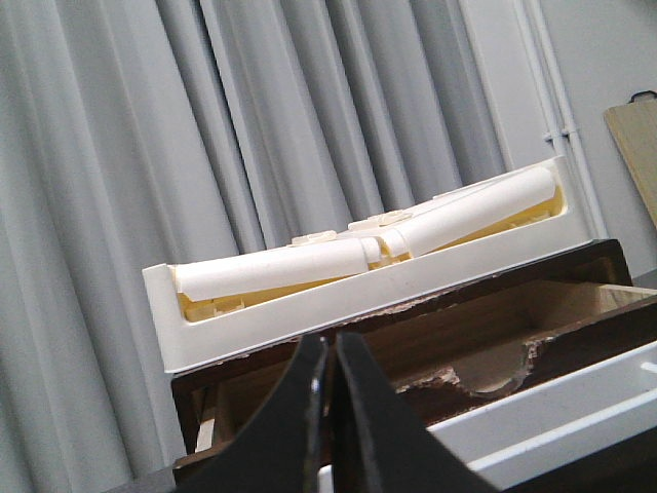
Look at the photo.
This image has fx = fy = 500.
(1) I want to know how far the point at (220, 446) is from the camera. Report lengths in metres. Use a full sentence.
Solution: In camera coordinates, the point at (220, 446) has a depth of 0.238 m.
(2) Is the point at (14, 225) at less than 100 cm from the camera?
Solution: Yes.
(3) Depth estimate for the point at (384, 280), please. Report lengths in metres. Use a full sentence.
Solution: Relative to the camera, the point at (384, 280) sits at a depth of 0.361 m.
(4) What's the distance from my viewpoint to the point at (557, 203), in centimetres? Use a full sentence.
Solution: The point at (557, 203) appears at a camera distance of 39.8 cm.
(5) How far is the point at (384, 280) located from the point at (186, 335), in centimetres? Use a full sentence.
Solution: The point at (384, 280) and the point at (186, 335) sit about 14.0 cm from each other.
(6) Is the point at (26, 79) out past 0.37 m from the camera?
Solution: Yes.
